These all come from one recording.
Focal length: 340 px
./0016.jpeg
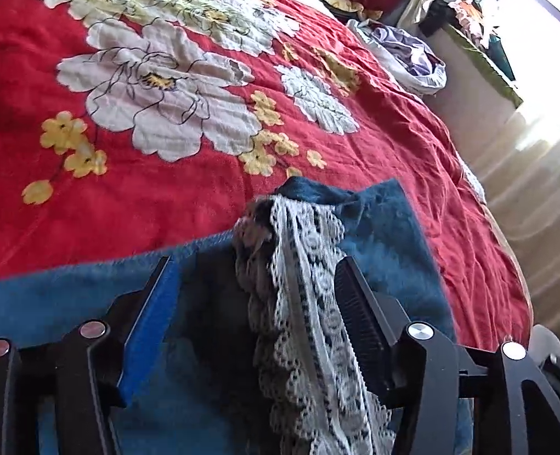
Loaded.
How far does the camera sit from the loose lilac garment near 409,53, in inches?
approx. 56.4 inches
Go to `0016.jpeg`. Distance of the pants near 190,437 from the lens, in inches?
approx. 4.6 inches
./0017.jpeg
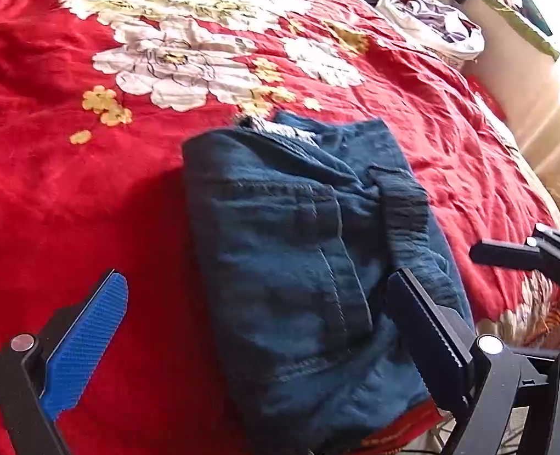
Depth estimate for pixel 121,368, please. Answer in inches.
approx. 5.6 inches
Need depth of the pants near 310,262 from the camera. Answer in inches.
approx. 6.5 inches
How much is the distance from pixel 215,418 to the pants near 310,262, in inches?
approx. 3.6 inches
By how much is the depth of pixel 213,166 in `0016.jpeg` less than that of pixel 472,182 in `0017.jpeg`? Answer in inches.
5.2 inches
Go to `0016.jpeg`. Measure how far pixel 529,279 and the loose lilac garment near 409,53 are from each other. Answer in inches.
approx. 49.3 inches
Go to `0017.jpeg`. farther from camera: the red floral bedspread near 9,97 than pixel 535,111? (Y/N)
N
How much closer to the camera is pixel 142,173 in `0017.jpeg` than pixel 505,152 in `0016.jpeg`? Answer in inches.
42.7 inches
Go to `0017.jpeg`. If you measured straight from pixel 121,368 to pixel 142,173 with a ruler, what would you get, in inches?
approx. 4.8 inches
